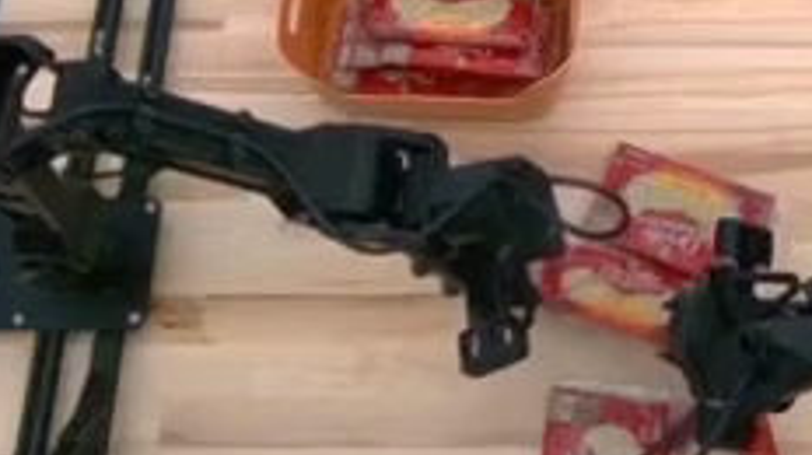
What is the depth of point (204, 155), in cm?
70.6
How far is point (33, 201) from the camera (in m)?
0.81
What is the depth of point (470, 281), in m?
0.87
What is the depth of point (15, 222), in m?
0.85
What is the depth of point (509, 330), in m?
0.84
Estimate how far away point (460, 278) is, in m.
0.87
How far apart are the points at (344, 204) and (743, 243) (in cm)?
33.0
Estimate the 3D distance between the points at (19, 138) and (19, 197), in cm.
15.4
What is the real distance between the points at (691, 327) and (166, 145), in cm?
39.5
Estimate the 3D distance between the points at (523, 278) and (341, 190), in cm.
20.8
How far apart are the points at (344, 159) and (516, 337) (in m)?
0.20
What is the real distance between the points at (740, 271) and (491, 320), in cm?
20.8
